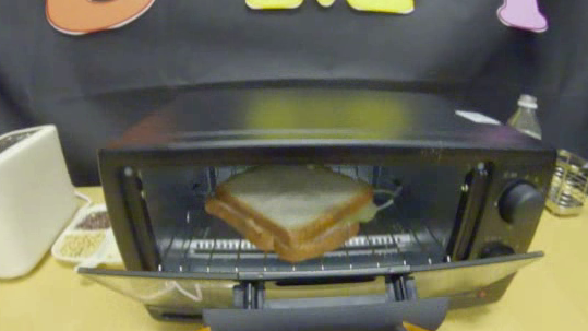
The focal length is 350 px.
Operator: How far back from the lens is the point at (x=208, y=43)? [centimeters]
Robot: 68.5
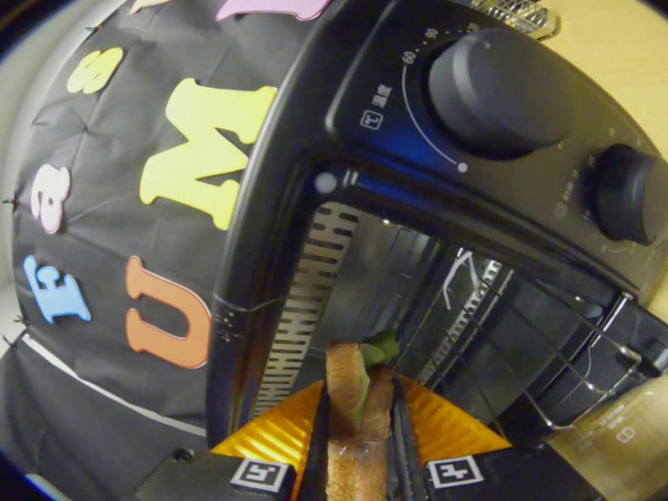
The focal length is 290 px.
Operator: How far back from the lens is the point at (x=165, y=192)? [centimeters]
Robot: 61.8
